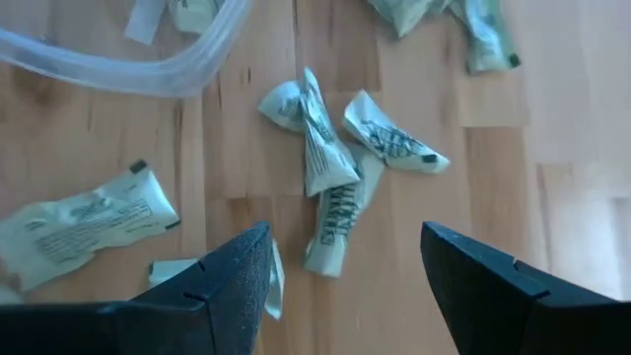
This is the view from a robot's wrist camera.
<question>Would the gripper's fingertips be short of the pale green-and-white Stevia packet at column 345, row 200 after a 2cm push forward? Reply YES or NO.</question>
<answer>YES.</answer>
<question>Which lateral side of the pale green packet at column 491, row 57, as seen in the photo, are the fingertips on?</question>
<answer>left</answer>
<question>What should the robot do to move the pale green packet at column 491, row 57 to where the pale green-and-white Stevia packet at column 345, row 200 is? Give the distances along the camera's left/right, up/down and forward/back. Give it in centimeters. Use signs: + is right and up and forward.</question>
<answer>[-8.2, -7.6, -2.7]</answer>
